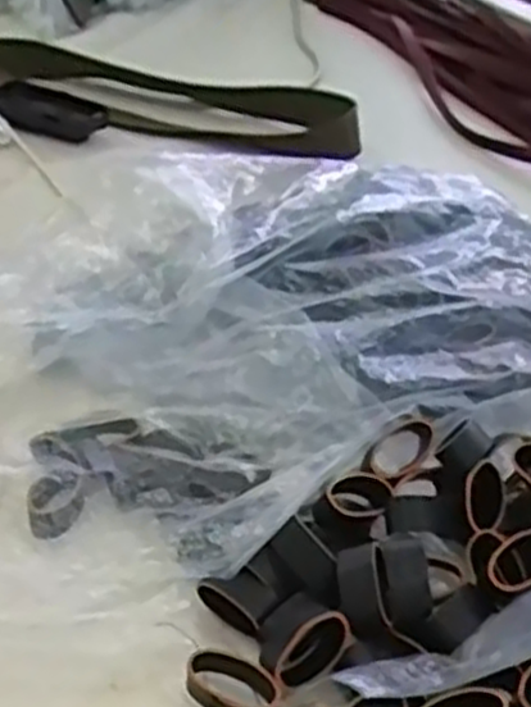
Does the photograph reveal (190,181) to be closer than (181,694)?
No

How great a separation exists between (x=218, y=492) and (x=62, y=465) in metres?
0.077

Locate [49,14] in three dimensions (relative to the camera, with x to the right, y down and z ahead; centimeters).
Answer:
(-23.7, -36.9, 111.5)

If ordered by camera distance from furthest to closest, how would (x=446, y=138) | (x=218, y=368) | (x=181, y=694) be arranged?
(x=446, y=138) > (x=218, y=368) > (x=181, y=694)

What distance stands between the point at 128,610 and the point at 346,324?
0.671ft

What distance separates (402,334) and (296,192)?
178mm

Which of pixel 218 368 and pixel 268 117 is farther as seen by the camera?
pixel 268 117

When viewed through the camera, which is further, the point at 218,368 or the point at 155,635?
the point at 218,368

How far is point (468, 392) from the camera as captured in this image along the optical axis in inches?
20.21

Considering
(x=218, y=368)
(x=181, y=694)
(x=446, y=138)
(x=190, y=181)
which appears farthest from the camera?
(x=446, y=138)

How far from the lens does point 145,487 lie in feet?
1.531

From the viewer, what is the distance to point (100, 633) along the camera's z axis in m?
0.405

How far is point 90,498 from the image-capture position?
0.462 metres

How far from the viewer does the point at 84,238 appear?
21.37 inches

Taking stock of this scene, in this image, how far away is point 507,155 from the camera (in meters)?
0.903

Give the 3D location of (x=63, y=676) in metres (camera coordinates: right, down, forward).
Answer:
(-0.086, 0.138, 0.390)

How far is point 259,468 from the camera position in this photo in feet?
1.518

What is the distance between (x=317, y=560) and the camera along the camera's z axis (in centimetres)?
43.4

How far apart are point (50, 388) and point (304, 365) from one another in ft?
0.464

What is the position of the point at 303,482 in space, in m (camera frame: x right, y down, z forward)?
(0.018, 0.062, 0.441)

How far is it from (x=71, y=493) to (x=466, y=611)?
0.656 ft

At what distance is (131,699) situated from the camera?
386 millimetres

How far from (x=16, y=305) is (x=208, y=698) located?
0.238 meters
